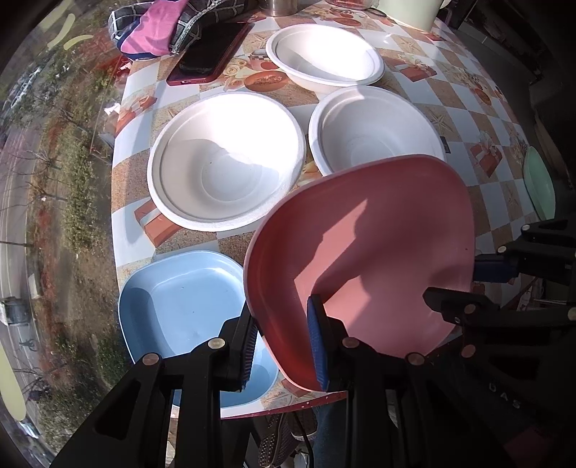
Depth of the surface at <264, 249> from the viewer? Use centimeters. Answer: 10.5 cm, roughly.
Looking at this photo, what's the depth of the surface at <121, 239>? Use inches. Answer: Approximately 7.7 in.
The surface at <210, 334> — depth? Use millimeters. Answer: Somewhere near 185 mm.
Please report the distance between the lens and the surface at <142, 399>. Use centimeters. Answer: 4.4 cm from the camera.
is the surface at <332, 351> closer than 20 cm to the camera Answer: Yes
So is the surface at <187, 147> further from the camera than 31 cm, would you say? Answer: No
